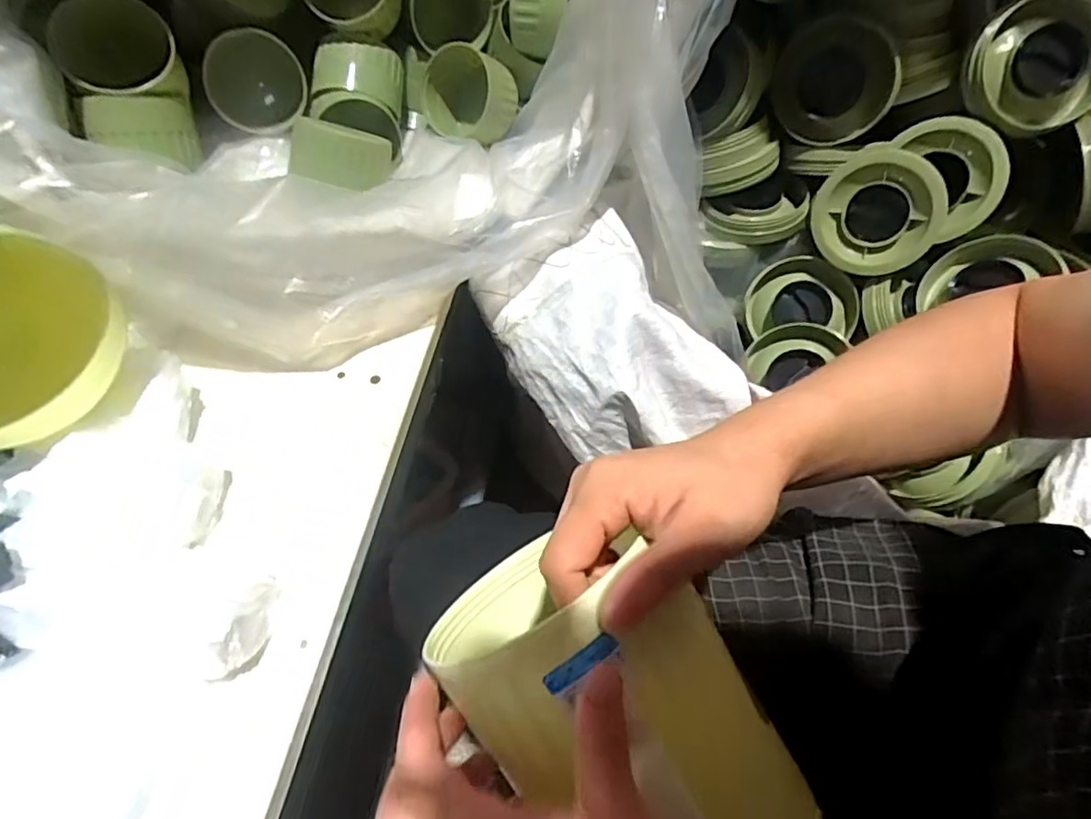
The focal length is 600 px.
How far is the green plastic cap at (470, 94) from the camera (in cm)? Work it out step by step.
Endpoints: (462, 42), (463, 139)
Actual span ≈ 11.2 cm
Span in pixels = √((463 - 462)² + (139 - 42)²) = 97 px
Depth = focal length × actual span / span in pixels = 600 × 11.2 / 97 = 69.3 cm
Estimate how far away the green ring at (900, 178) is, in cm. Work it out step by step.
Endpoints: (810, 208), (948, 208)
Actual span ≈ 16.1 cm
Span in pixels = 948 - 810 = 138 px
Depth = focal length × actual span / span in pixels = 600 × 16.1 / 138 = 70.0 cm
